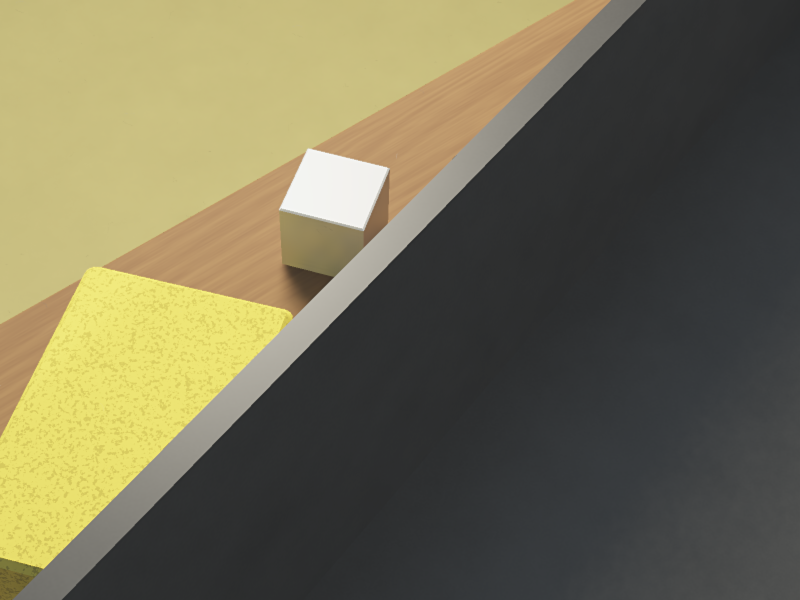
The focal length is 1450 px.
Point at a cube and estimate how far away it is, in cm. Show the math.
Pixel: (332, 211)
Edge pixels: (319, 272), (347, 158)
Size in the image = sqrt((347 - 319)^2 + (272 - 158)^2) = 117 px
True size ≈ 3.9 cm
Depth = focal length * true size / size in the image = 1450 * 3.9 / 117 = 48.3 cm
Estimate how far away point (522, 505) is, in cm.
43.4
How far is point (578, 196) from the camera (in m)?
0.44
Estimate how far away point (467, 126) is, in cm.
53.4
